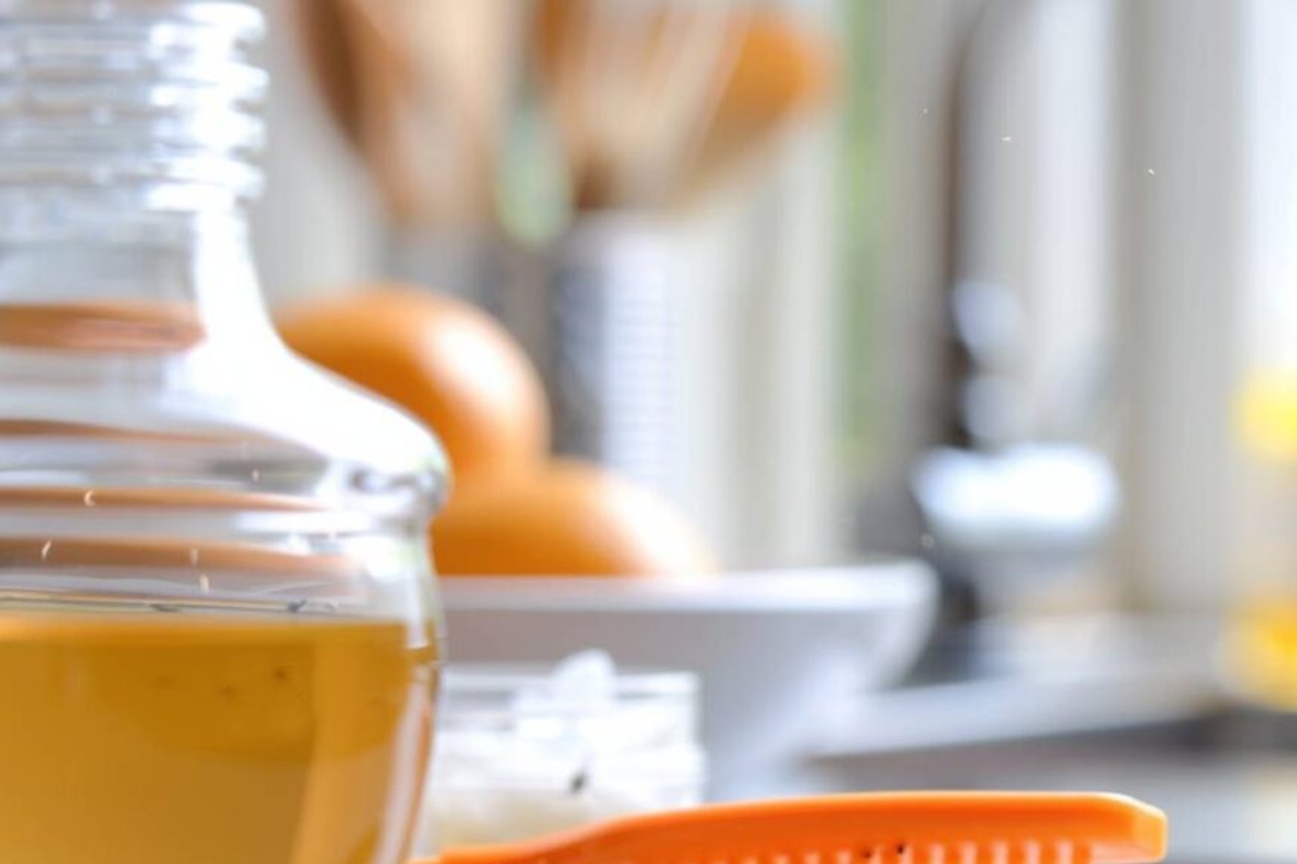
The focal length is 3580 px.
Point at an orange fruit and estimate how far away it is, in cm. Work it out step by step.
Position in the image: (565, 527)
Edges: (435, 524), (698, 534)
Size in pixels = √((698 - 435)² + (534 - 524)²) = 263 px
Actual size ≈ 6.6 cm
Depth = focal length × actual size / size in pixels = 3580 × 6.6 / 263 = 89.8 cm
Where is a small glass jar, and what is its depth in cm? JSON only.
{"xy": [548, 760], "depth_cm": 65.3}
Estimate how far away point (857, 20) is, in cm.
190.8
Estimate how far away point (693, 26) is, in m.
1.32
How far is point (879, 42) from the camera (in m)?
1.90
